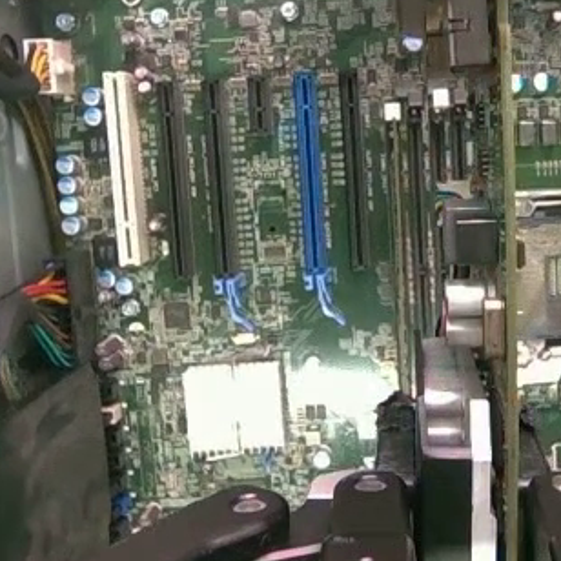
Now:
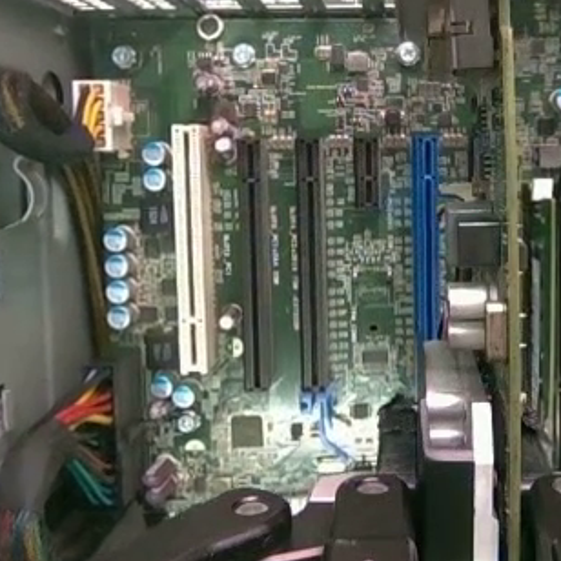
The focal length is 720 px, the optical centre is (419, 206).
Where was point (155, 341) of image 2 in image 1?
[100, 244]
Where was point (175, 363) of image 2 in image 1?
[116, 259]
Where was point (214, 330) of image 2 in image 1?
[146, 234]
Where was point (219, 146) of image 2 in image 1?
[141, 88]
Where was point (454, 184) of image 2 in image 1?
[330, 113]
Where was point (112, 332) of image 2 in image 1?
[66, 238]
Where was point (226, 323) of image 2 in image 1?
[154, 227]
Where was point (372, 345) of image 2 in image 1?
[272, 242]
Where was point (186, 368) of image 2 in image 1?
[124, 261]
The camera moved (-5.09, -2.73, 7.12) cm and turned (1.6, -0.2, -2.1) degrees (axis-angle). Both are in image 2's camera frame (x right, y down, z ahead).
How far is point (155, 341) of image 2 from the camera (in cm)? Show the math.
In image 1: (100, 244)
Lens distortion: small
Corrected for the turn = (100, 244) rotated by (-1.6, 0.2, 2.1) degrees = (101, 252)
Disparity in y = 252 − 341 = -89 px
Pixels from centre = 252 − 206 = 46 px
Depth = (focal length × move down − pixels from centre × move ahead) ÷ disparity = (720 × (-2.73) − 46 × 7.12) ÷ (-89) = (-1965.6 − 327.52) ÷ (-89) = -2293.12 ÷ (-89) = 25.8 cm
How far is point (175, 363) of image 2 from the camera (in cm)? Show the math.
In image 1: (116, 259)
Lens distortion: small
Corrected for the turn = (116, 259) rotated by (-1.6, 0.2, 2.1) degrees = (116, 268)
Disparity in y = 268 − 363 = -95 px
Pixels from centre = 268 − 206 = 62 px
Depth = (focal length × move down − pixels from centre × move ahead) ÷ disparity = (720 × (-2.73) − 62 × 7.12) ÷ (-95) = (-1965.6 − 441.44) ÷ (-95) = -2407.04 ÷ (-95) = 25.3 cm
